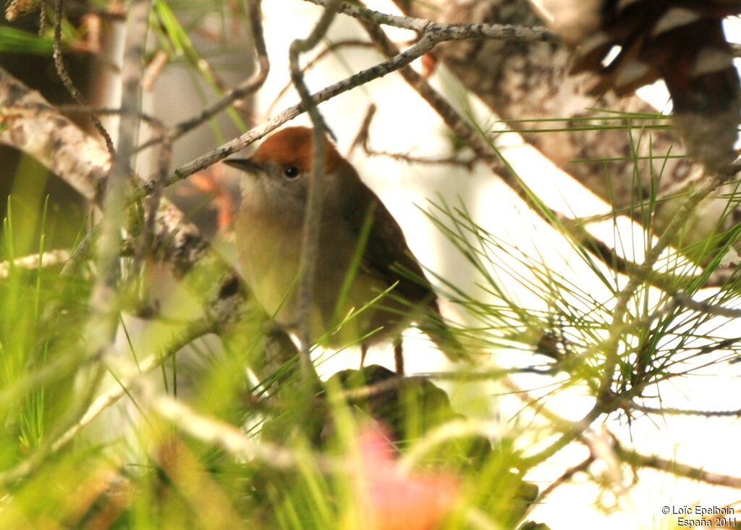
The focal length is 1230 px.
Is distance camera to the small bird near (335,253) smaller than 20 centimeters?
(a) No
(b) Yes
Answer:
a
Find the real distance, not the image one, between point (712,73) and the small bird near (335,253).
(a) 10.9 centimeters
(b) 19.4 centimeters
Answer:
b
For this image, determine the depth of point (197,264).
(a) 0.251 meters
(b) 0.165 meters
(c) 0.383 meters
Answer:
c
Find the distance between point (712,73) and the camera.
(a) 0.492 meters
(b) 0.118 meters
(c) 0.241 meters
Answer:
c
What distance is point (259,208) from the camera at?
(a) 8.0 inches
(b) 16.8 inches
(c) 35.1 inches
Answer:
b
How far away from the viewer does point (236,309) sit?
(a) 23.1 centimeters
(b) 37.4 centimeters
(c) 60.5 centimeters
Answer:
b
